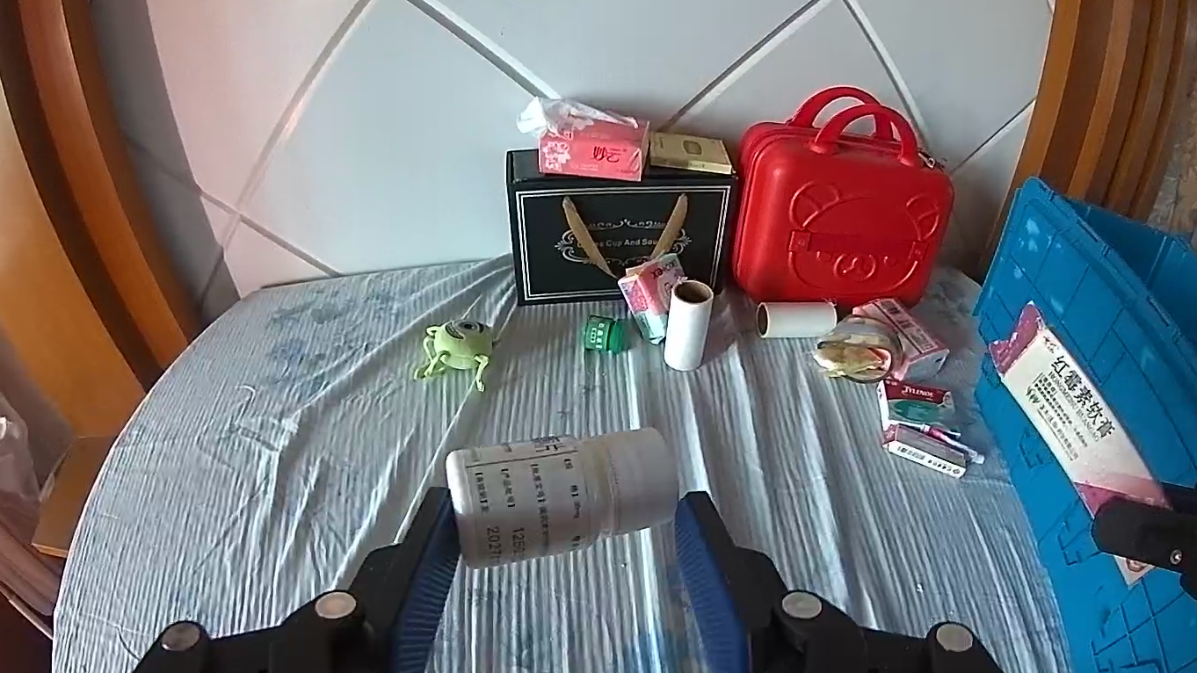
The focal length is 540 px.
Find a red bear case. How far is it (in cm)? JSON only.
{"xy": [846, 227], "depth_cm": 58.5}
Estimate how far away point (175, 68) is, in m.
0.526
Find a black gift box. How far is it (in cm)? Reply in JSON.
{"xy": [618, 236], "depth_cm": 65.5}
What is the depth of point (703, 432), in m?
0.556
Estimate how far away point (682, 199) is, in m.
0.619
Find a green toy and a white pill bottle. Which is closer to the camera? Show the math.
Green toy: at (460, 346), depth ≈ 59.8 cm
White pill bottle: at (556, 491), depth ≈ 11.1 cm
Depths: 11.1 < 59.8
Closer to the camera: white pill bottle
